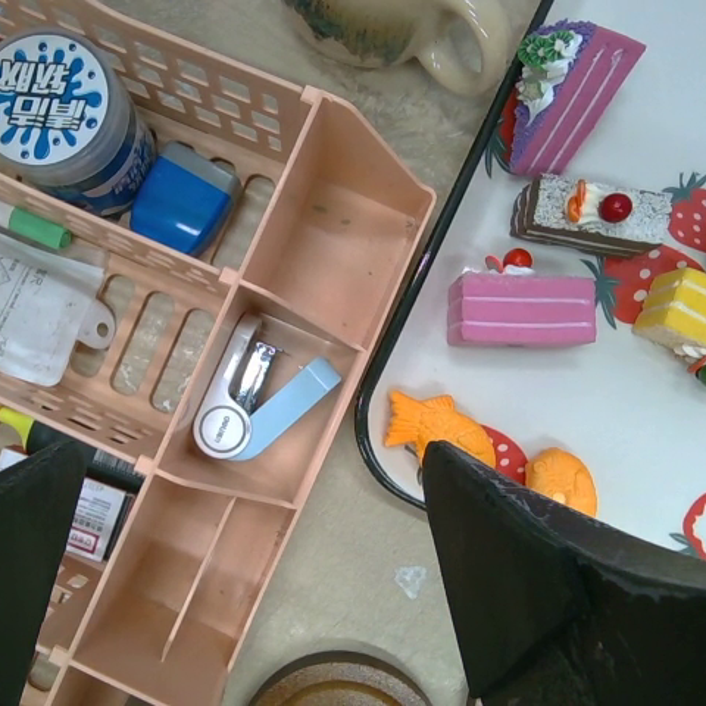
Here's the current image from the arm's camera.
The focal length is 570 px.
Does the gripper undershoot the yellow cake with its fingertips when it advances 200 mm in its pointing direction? Nope.
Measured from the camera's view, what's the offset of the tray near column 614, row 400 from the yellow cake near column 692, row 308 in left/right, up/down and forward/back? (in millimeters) Left: 24 mm; down: 47 mm; forward: 25 mm.
